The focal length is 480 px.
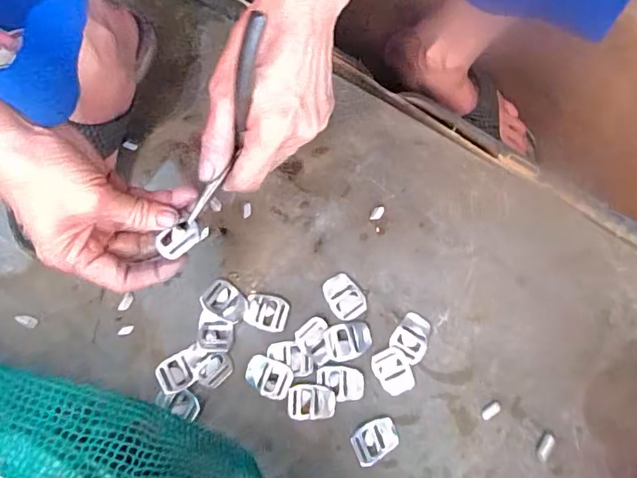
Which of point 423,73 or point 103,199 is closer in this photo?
point 103,199

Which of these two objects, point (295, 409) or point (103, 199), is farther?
point (295, 409)

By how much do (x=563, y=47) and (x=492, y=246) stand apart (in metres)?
0.36

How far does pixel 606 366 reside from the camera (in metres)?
0.43

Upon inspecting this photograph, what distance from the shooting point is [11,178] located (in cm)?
27.1

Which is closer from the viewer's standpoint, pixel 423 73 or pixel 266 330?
pixel 266 330

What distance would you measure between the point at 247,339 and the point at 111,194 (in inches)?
7.32

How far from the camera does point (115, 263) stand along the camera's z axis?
311 mm

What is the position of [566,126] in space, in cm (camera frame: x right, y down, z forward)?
(32.1, -14.6, 60.3)

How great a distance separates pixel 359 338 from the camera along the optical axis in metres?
0.42

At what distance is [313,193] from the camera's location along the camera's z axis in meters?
0.44

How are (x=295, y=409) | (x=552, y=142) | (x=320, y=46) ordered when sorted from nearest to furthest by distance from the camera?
1. (x=320, y=46)
2. (x=295, y=409)
3. (x=552, y=142)

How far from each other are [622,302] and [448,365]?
16.9 cm

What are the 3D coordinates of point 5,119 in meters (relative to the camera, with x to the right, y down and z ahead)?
(-0.172, -0.067, 0.268)

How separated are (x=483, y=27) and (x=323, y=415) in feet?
1.29

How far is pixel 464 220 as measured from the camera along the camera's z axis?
17.16 inches

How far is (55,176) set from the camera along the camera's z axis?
0.28m

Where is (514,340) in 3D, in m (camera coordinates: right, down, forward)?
(0.173, 0.088, 0.428)

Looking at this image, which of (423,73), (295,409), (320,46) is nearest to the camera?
(320,46)

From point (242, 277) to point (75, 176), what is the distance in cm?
18.2

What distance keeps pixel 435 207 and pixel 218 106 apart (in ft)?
0.78

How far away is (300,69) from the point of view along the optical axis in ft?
0.88

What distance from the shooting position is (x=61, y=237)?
0.29 metres
